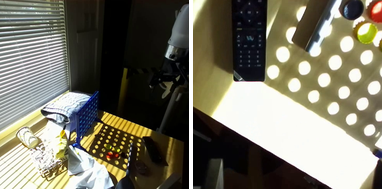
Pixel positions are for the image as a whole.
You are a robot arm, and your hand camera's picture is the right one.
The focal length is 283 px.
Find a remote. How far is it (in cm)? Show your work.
Pixel: (249, 36)
Endpoints: (232, 37), (266, 37)
Size in pixels = 266 - 232 = 34 px
Physical size ≈ 5.5 cm
Depth = focal length * physical size / size in pixels = 283 * 5.5 / 34 = 45.8 cm
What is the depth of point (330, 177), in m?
0.603
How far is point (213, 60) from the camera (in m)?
0.502
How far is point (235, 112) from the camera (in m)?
0.546
